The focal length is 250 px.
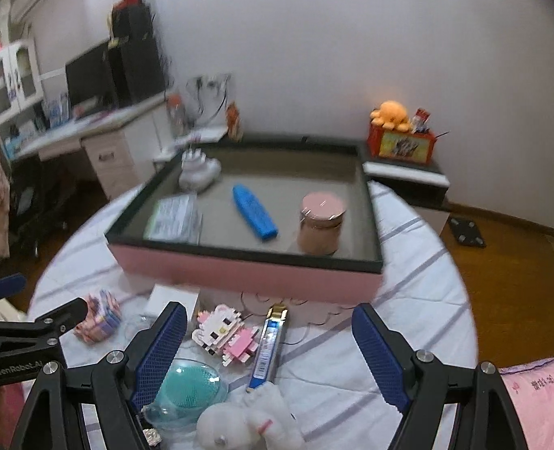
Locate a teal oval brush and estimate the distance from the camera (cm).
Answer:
(187, 387), 14.3 cm

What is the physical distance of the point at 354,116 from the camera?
4.003 ft

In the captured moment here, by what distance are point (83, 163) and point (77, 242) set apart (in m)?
2.177

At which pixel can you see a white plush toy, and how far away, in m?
[248, 426], 0.111 m

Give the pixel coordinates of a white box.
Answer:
[168,293]

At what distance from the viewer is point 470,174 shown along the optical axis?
123.8 centimetres

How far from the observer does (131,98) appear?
0.975 m

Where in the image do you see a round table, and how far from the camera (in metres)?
(407, 288), 0.225 metres

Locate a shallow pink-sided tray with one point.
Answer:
(248, 275)

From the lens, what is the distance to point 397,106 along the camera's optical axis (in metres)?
0.972

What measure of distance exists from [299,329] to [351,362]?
0.053 m

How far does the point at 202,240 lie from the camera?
28.5 centimetres

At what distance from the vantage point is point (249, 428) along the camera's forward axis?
0.110 m

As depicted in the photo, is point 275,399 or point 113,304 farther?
point 113,304

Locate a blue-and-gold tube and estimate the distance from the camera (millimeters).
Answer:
(269, 347), 176 millimeters

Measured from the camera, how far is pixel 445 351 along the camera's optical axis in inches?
6.58

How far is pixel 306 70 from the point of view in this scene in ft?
3.619

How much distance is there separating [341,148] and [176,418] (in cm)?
38.1

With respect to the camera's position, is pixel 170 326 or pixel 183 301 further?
pixel 183 301

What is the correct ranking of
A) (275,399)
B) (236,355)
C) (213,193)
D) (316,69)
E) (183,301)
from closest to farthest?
(275,399)
(236,355)
(183,301)
(213,193)
(316,69)

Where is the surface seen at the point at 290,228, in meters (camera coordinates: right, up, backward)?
(0.016, -0.005, -0.295)

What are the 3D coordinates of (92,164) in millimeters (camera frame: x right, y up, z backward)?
(-940, 331, -1008)

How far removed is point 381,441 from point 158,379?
16.5cm
